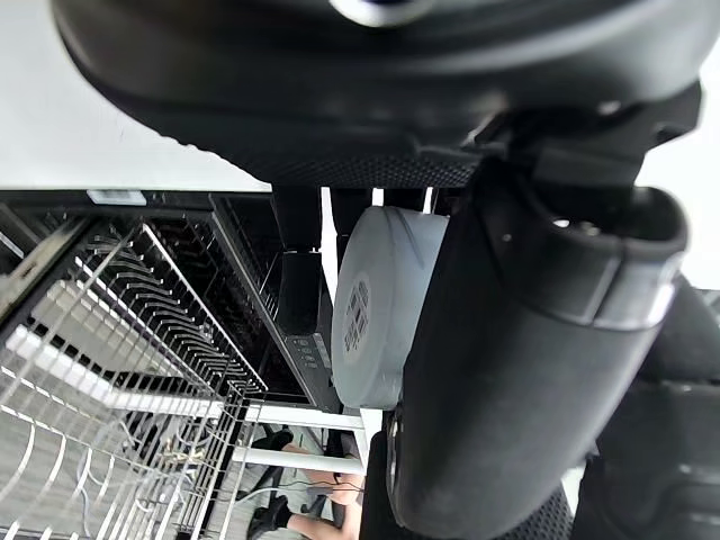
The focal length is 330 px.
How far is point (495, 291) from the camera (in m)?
0.047
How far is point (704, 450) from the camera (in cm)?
7.1
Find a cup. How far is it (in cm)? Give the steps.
Pixel: (377, 304)
Opposite edges: (349, 407), (404, 208)
Size in pixels = √((404 − 349)² + (407 − 208)²) = 206 px
Actual size ≈ 6.0 cm
Distance from the camera = focal length × actual size / size in pixels = 330 × 6.0 / 206 = 9.6 cm
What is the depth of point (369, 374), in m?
0.088
